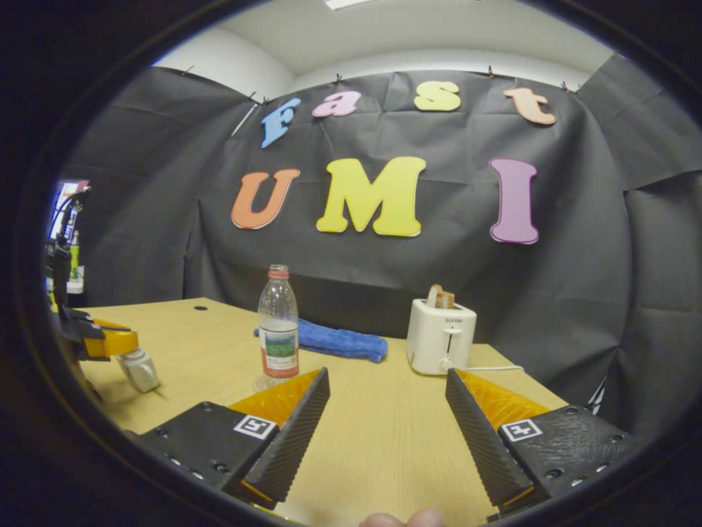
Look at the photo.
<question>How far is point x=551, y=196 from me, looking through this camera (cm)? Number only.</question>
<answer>47.2</answer>
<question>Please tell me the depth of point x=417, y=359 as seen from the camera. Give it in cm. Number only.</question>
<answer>42.3</answer>
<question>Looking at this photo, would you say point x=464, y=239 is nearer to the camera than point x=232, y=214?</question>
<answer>Yes</answer>
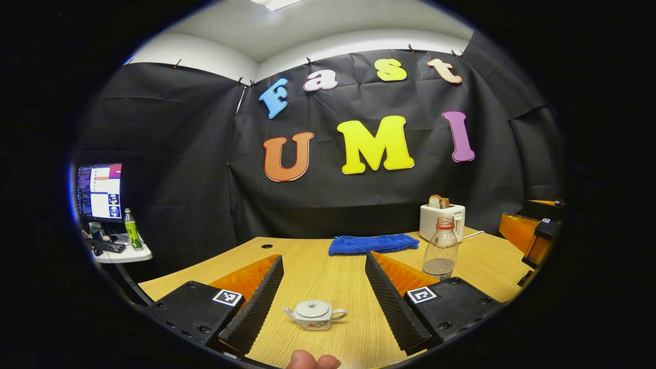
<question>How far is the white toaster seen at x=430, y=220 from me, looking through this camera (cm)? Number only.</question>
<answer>53.9</answer>
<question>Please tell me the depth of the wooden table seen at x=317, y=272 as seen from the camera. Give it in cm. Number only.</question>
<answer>42.5</answer>
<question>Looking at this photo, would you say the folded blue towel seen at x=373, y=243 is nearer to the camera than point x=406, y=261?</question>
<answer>No</answer>
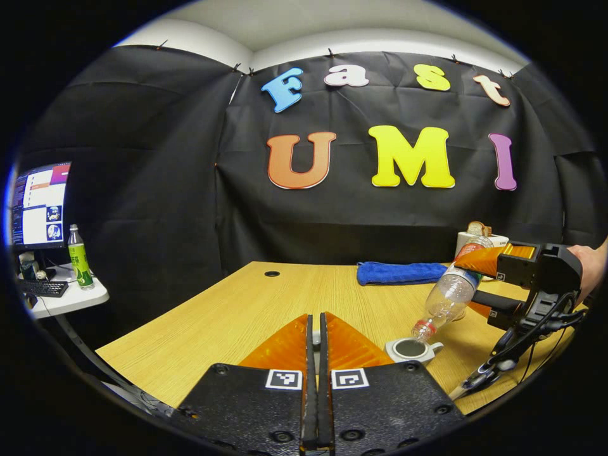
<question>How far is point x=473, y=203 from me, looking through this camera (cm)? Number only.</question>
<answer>58.9</answer>
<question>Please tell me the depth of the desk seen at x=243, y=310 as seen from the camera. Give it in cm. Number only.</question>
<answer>40.2</answer>
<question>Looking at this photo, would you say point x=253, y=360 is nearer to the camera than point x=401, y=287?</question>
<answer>Yes</answer>
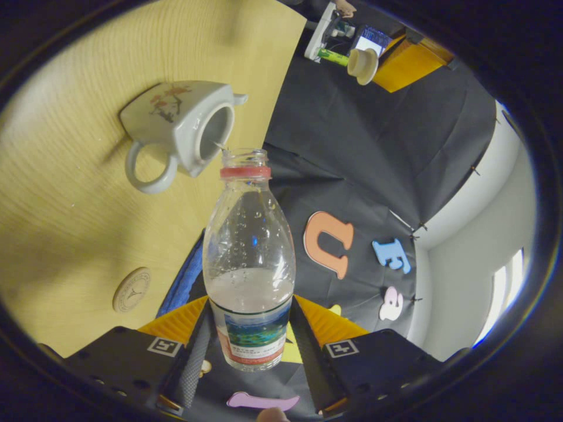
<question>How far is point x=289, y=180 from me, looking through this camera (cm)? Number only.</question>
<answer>96.9</answer>
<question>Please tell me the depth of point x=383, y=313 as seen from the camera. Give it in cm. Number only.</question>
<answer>76.3</answer>
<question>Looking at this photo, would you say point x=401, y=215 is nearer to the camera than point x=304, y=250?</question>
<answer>No</answer>
